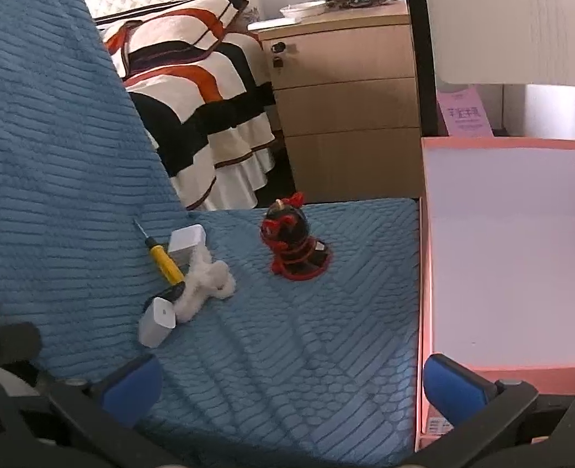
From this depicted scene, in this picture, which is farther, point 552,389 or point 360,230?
point 360,230

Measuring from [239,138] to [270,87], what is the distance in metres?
0.346

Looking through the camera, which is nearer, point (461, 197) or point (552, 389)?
point (552, 389)

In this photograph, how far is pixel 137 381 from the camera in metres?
0.104

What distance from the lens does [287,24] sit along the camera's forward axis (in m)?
0.955

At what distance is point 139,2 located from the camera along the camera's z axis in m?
1.239

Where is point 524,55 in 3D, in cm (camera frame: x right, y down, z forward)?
(29.0, -22.6, 41.1)

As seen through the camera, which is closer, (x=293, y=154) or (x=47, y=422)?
(x=47, y=422)

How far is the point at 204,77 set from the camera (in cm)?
87.9

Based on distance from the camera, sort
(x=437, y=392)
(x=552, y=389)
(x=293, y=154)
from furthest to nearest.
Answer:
(x=293, y=154) > (x=552, y=389) > (x=437, y=392)

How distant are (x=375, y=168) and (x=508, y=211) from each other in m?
0.688

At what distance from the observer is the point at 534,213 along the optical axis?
0.486m

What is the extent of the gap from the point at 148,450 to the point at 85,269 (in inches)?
17.88

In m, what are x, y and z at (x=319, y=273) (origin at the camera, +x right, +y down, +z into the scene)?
(0.038, 0.048, 0.493)

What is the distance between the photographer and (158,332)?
439 mm

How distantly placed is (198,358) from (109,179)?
270 millimetres

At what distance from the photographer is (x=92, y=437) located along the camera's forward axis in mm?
62

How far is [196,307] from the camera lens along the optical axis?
48.4cm

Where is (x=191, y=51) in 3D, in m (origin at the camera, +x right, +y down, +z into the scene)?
(-0.244, -0.467, 0.953)

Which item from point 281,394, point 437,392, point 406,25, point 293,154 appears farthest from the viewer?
point 293,154

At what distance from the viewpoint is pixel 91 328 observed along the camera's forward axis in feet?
1.440

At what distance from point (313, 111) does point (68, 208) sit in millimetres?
788

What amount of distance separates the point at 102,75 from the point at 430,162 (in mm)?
452
